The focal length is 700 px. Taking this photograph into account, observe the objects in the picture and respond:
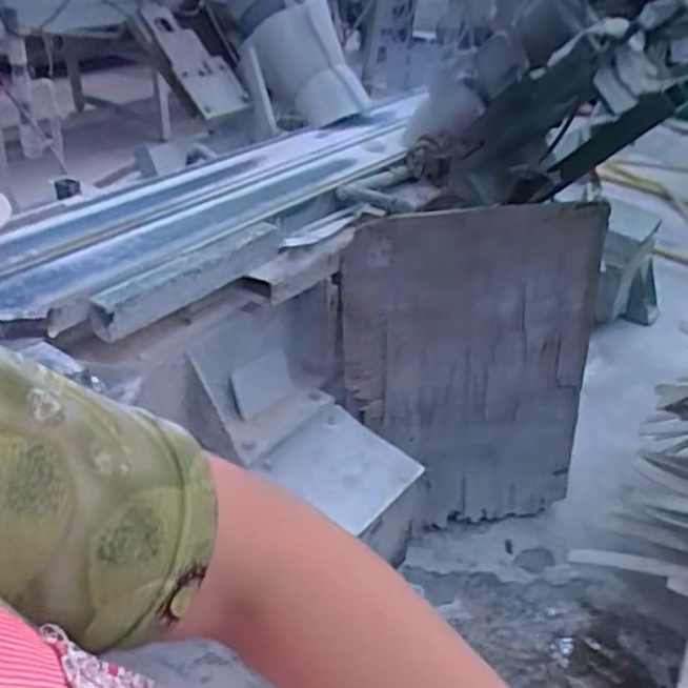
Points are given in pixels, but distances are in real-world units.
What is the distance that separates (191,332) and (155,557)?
1103 millimetres

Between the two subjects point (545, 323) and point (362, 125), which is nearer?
point (545, 323)

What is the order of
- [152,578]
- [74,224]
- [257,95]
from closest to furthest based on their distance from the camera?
1. [152,578]
2. [74,224]
3. [257,95]

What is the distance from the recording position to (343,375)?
1469 mm

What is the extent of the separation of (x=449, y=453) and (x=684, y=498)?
49.1 cm

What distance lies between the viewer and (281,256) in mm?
1295

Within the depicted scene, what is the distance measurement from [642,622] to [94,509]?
1515mm

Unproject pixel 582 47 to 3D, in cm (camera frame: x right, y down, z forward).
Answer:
(41.7, -51.8, 122.3)

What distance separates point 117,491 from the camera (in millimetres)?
218

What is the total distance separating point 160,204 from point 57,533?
1222mm

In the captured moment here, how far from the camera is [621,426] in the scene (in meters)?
2.185

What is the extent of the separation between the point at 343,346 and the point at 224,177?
47.8 centimetres

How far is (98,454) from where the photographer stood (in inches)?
8.40

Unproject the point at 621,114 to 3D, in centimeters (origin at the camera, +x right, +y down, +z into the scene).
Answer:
(52.3, -43.3, 131.9)

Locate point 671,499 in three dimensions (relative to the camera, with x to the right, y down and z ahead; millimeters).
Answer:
(642, 304, 1371)

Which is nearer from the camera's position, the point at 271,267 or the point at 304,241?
the point at 271,267

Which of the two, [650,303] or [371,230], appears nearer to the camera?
[371,230]

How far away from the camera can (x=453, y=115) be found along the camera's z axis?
5.549 ft

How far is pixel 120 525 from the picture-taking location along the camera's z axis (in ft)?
0.713

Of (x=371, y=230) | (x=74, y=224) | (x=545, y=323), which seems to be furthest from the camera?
(x=545, y=323)

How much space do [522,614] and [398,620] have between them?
1342 millimetres

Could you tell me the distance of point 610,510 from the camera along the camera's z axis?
155.5cm

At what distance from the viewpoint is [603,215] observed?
1.464 m
